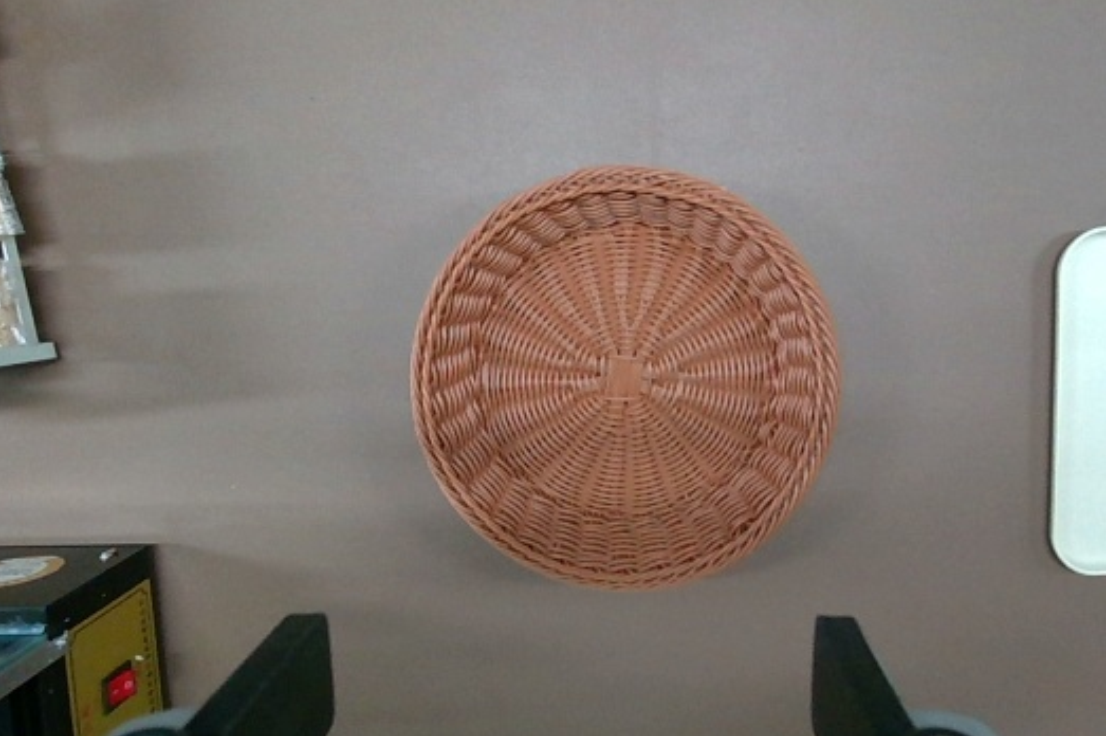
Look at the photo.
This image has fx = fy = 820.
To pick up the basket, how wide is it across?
Measured across, the basket comes to 28.9 cm.
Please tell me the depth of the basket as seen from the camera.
The camera depth at the basket is 59.9 cm.
